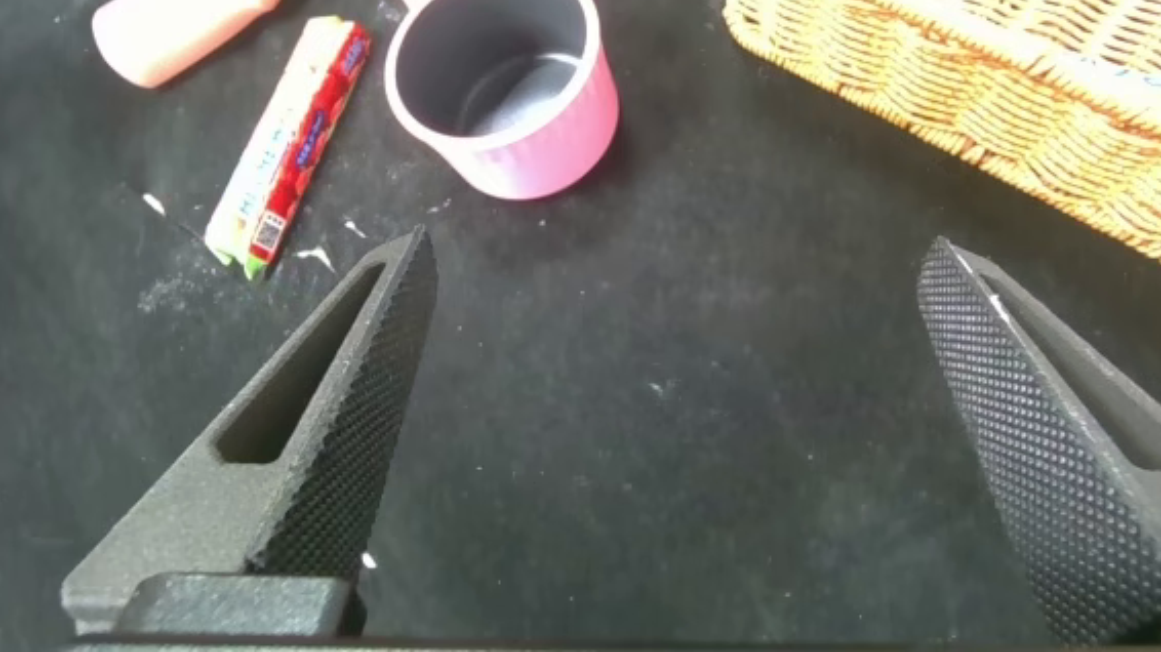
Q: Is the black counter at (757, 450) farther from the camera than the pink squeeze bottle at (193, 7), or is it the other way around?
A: pink squeeze bottle
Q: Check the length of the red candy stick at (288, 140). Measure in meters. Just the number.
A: 0.131
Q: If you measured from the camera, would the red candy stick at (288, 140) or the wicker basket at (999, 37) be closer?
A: wicker basket
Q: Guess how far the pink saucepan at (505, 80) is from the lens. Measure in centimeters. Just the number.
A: 31.6
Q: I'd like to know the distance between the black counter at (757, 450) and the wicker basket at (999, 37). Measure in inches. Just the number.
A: 6.1
